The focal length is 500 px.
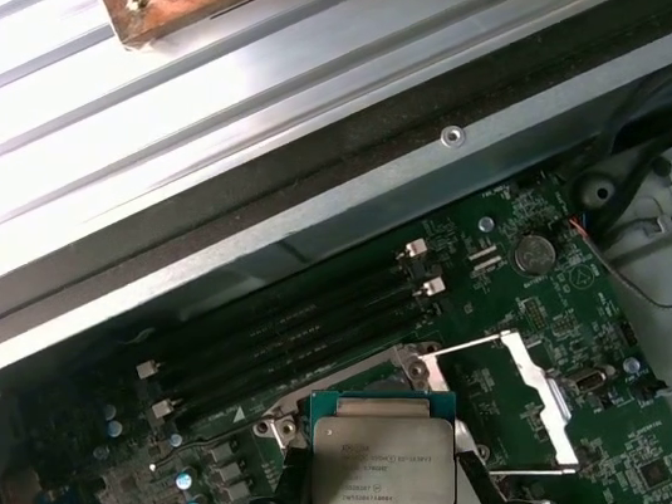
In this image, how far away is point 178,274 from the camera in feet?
0.36

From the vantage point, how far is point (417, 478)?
0.461 feet

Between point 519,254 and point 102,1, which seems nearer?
point 519,254

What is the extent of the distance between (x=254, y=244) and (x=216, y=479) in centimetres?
18.4

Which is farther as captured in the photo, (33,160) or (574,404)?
(33,160)

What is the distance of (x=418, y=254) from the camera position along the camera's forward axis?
242mm

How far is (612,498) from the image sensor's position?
0.23 metres

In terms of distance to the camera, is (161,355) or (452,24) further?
(452,24)

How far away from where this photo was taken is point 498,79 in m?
0.11

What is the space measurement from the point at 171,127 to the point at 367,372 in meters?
0.18

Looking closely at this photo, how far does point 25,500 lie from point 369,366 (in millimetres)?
176

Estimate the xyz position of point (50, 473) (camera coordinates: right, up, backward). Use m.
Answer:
(-0.144, -0.112, -0.248)

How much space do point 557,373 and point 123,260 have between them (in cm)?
21.5

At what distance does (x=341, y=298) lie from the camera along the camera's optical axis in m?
0.25

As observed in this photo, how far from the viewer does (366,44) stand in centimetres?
29.1

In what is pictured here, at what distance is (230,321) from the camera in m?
0.26

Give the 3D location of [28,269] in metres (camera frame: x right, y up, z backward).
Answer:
(-0.068, -0.004, -0.110)

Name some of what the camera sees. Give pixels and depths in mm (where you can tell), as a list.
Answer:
- cpu (381, 478): 141 mm
- cover (536, 388)
